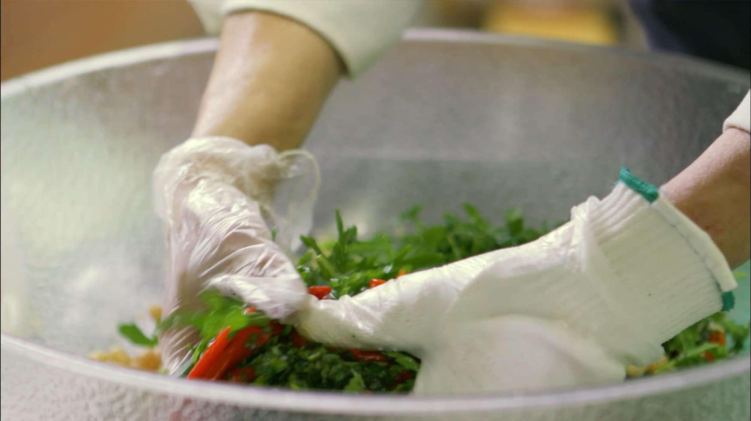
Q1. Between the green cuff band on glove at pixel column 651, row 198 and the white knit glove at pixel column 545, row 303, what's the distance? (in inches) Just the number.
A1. 2.9

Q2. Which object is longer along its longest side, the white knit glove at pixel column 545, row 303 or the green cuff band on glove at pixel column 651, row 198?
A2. white knit glove

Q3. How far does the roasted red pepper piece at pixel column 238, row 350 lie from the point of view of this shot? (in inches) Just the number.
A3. 22.3

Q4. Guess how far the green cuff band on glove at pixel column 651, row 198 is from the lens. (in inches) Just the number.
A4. 21.4

